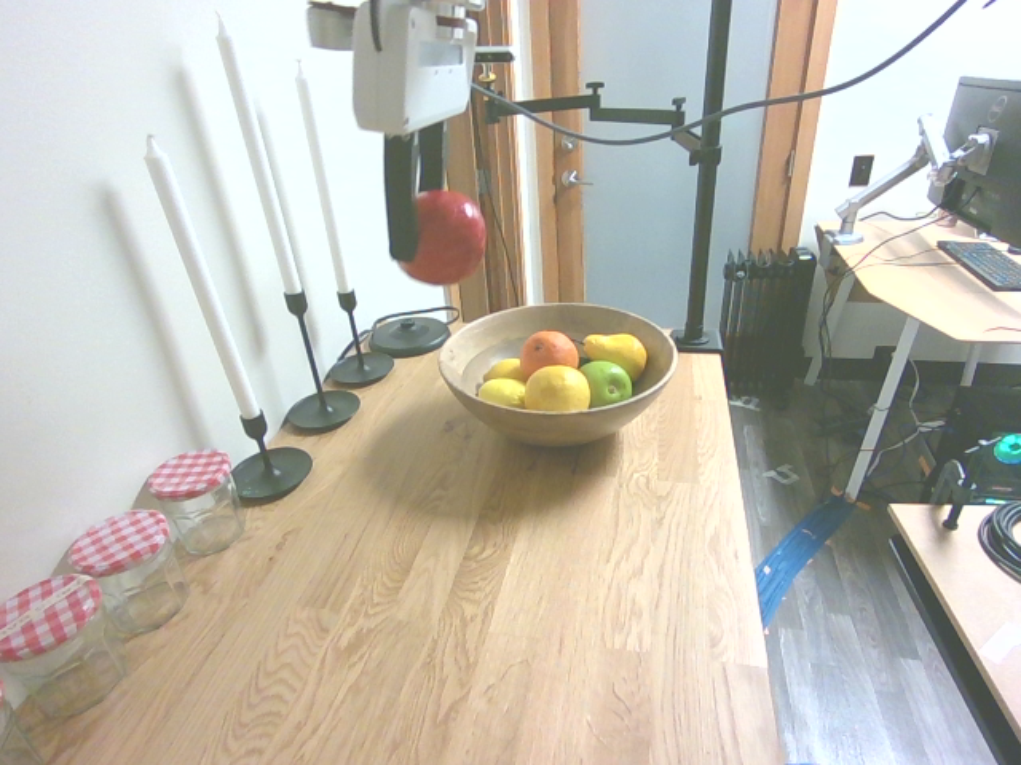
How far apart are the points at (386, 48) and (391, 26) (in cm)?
1.2
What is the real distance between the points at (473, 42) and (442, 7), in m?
0.106
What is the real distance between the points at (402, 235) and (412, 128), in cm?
9.5
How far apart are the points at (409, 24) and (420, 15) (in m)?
0.019
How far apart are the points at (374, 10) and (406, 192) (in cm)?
12.4
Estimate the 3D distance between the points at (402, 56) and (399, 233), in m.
0.136
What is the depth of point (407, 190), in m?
0.455
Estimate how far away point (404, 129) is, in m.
0.390
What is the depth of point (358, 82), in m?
0.376
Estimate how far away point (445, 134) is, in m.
0.519
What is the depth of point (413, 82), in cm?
38.5
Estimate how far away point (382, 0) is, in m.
0.353
